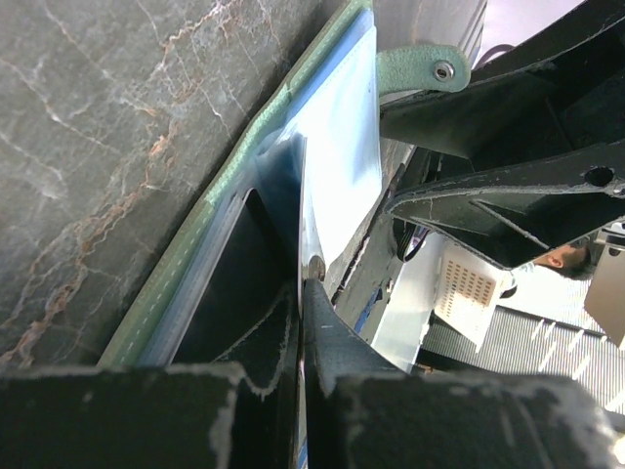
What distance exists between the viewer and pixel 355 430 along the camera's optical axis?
31 mm

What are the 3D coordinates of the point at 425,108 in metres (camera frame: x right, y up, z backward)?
(0.051, 0.057, -0.192)

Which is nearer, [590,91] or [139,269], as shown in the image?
[139,269]

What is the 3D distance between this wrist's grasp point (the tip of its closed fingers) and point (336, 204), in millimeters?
40

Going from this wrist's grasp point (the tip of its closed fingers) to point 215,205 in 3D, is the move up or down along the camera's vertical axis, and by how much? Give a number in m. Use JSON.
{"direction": "up", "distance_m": 0.026}

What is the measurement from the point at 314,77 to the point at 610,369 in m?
4.535

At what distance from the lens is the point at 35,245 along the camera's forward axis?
2.70 inches

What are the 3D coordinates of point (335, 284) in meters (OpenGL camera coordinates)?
(0.012, -0.027, -0.228)

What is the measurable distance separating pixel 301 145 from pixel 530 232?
0.121 metres

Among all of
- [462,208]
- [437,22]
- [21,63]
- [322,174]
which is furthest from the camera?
[437,22]

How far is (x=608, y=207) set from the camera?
17.4cm

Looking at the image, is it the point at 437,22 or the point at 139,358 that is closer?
the point at 139,358

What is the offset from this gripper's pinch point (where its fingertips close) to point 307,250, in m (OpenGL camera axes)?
(0.002, 0.013, -0.001)

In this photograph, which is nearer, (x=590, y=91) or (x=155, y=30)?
(x=155, y=30)

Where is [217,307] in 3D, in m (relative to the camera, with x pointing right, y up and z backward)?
(-0.027, -0.020, -0.118)

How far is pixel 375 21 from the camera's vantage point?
189mm

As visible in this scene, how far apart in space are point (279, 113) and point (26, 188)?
0.238 ft

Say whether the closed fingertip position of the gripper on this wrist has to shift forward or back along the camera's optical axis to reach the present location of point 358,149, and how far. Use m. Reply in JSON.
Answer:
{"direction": "forward", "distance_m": 0.019}

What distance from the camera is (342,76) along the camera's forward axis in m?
0.137

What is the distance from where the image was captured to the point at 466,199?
0.179 metres

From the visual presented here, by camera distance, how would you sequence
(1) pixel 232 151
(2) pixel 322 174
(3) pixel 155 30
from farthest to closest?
(2) pixel 322 174, (1) pixel 232 151, (3) pixel 155 30

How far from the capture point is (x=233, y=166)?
0.111m

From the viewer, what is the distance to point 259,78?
0.384ft

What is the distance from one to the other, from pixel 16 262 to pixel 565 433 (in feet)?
0.248

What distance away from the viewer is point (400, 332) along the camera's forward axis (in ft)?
1.643

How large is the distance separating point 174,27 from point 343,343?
7.3cm
